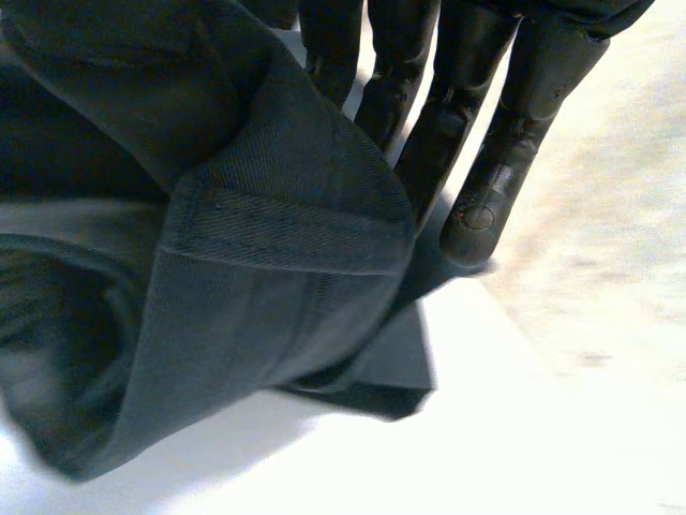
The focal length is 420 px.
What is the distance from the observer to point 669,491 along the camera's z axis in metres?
0.542
